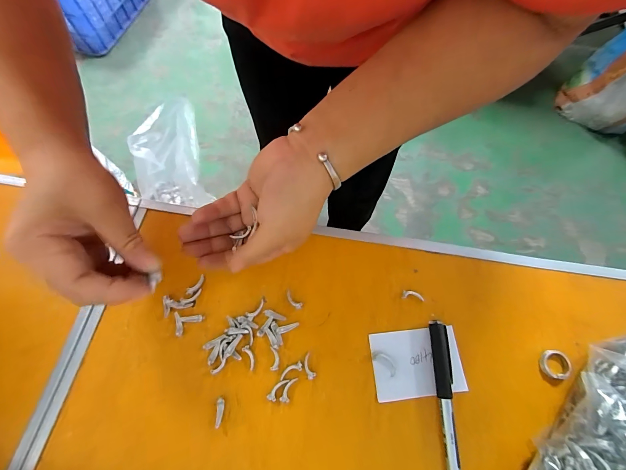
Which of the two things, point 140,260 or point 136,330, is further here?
point 136,330

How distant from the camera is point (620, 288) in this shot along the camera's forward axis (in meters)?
0.26

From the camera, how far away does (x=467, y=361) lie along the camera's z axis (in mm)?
252

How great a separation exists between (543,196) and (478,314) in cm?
112.9

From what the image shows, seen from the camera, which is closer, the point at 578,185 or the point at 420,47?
the point at 420,47

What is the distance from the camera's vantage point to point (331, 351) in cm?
25.8

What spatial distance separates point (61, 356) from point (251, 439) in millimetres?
175

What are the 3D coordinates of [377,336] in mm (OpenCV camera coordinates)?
(55, 88, 260)

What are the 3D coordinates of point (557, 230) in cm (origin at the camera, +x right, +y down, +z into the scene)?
(84.3, -1.4, 103.5)

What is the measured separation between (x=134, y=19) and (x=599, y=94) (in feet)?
6.51

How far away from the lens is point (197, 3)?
131.5cm

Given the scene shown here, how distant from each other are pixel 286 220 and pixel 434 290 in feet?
0.51

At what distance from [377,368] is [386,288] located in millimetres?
68

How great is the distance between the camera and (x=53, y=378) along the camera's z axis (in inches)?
9.78

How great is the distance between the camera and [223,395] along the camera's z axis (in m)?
0.25

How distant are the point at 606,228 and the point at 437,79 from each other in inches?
48.34

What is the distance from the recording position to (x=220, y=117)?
3.910 ft

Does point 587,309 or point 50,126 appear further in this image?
point 587,309

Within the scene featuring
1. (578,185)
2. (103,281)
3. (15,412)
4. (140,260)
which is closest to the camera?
(103,281)

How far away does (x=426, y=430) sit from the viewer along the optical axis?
0.23 metres

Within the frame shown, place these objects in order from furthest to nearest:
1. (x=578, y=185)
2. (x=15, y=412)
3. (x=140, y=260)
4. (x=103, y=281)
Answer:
(x=578, y=185) → (x=15, y=412) → (x=140, y=260) → (x=103, y=281)

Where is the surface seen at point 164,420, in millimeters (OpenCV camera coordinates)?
(-118, 148, 239)

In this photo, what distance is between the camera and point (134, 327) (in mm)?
267
